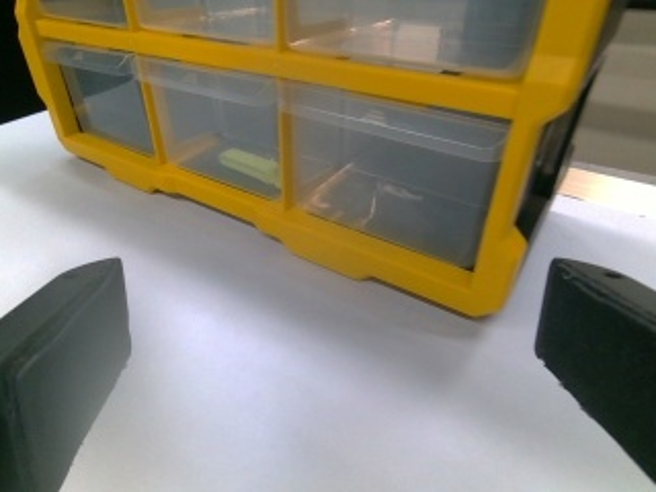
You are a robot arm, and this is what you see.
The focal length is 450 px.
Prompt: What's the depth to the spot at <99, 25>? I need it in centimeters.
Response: 29.1 cm.

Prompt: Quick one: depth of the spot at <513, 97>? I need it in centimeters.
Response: That's 17.6 cm.

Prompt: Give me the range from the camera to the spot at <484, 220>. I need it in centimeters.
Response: It's about 21.4 cm away.

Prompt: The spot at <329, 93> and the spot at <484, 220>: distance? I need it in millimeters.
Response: Straight line: 96 mm.

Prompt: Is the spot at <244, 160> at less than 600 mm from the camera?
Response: Yes

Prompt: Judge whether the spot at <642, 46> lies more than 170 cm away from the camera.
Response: No

